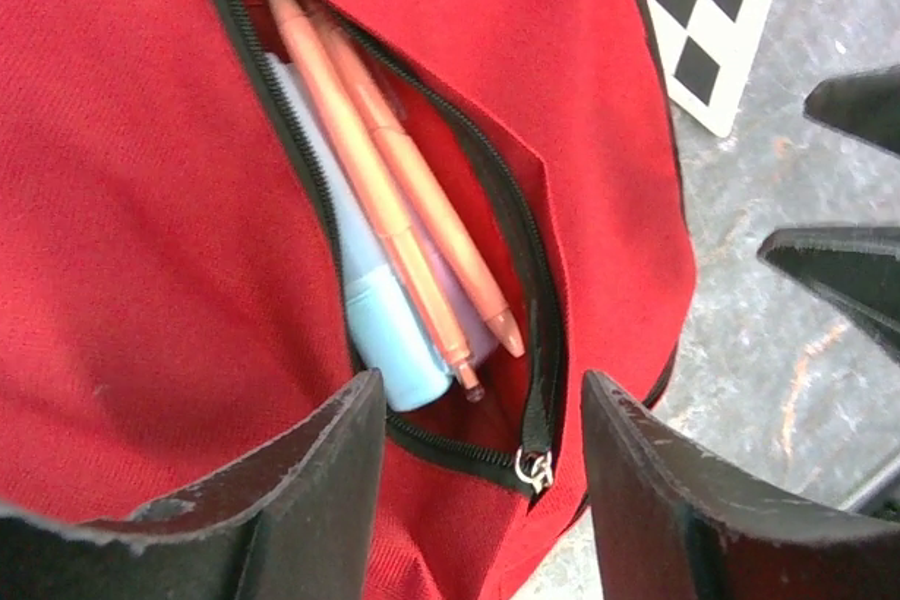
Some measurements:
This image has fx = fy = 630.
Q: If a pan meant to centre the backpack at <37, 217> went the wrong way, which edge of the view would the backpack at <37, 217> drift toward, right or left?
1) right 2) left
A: 2
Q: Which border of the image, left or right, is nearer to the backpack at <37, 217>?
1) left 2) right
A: 1
